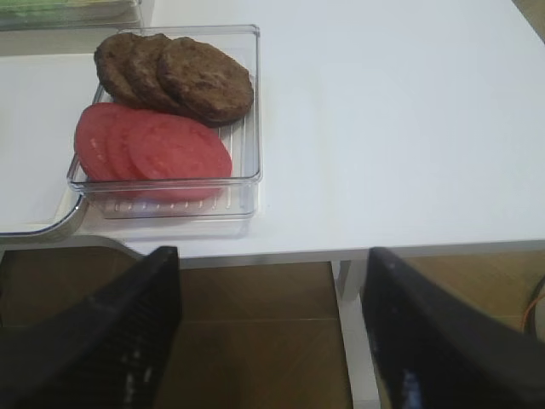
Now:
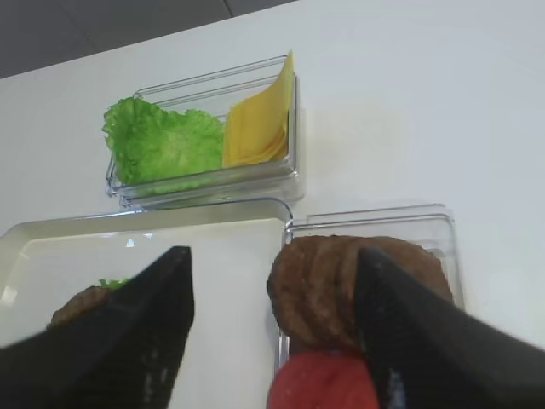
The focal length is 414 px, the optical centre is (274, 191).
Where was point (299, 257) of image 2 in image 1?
[128, 43]
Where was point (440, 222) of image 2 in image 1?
[249, 36]
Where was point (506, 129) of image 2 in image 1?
[310, 15]
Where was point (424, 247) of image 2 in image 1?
[237, 63]
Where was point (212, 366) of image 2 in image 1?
[28, 147]
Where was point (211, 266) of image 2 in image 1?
[41, 82]
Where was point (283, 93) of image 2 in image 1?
out of view
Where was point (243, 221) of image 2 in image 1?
[82, 54]
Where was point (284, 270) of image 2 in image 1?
[113, 44]
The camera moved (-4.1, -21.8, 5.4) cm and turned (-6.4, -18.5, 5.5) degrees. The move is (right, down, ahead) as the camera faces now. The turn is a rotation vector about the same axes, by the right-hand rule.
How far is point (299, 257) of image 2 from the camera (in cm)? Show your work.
Match in image 1: (128, 43)
Lens distortion: small
Corrected for the turn = (128, 43) rotated by (6.4, 18.5, -5.5) degrees = (249, 8)
Parallax in y = 8 − 257 = -249 px
Pixels from centre = 8 − 191 = -183 px
Depth = (focal length × move down − pixels from centre × move ahead) / parallax = (414 × (-21.8) − (-183) × 5.4) / (-249) = (-9025.2 − (-988.2)) / (-249) = -8037 / (-249) = 32.3 cm
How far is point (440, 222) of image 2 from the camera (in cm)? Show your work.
Match in image 1: (249, 36)
Lens distortion: small
Corrected for the turn = (249, 36) rotated by (6.4, 18.5, -5.5) degrees = (369, -28)
Parallax in y = -28 − 222 = -250 px
Pixels from centre = -28 − 191 = -219 px
Depth = (focal length × move down − pixels from centre × move ahead) / parallax = (414 × (-21.8) − (-219) × 5.4) / (-250) = (-9025.2 − (-1182.6)) / (-250) = -7842.6 / (-250) = 31.4 cm
